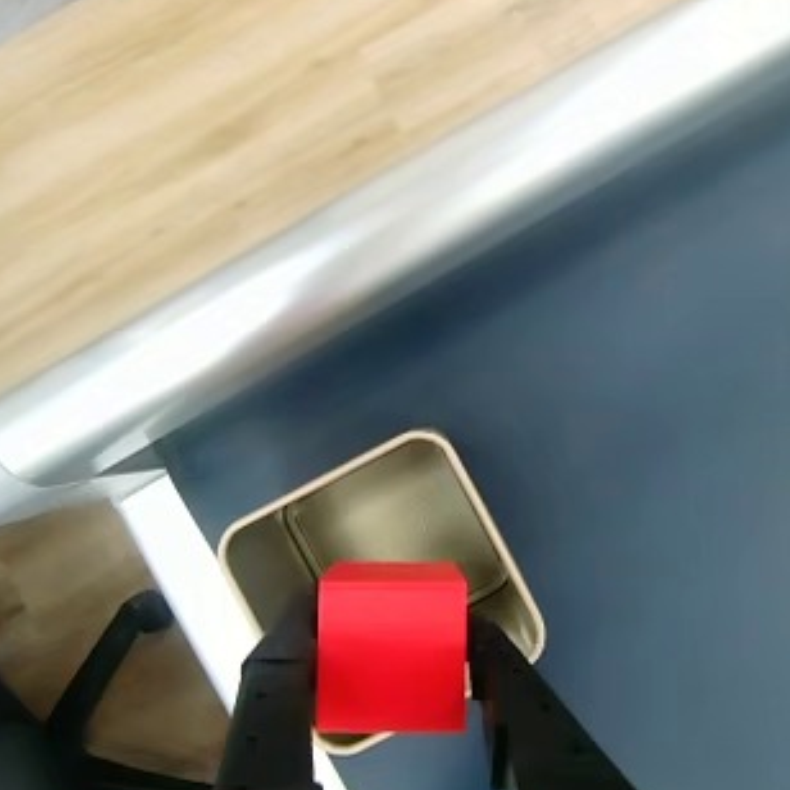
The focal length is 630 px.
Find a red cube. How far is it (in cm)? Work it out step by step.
Location: (388, 614)
Endpoints: (319, 647), (465, 647)
Apparent span = 465 - 319 = 146 px
Physical span ≈ 3.2 cm
Depth = focal length × physical span / apparent span = 630 × 3.2 / 146 = 13.8 cm
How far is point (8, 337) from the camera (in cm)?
96.6
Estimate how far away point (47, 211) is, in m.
0.954
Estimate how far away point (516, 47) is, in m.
0.893
